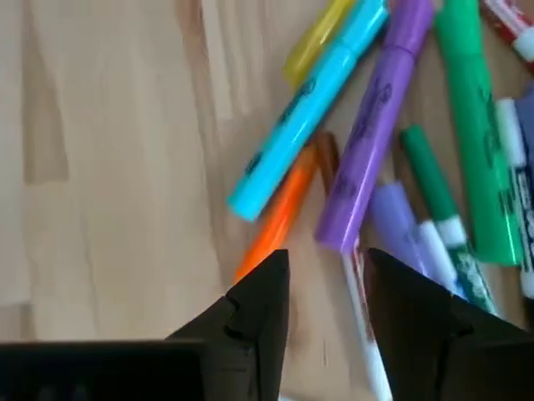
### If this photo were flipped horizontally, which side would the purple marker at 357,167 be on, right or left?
left

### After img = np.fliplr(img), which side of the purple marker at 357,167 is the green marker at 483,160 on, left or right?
left

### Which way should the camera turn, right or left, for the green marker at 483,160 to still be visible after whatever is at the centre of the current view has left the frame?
right

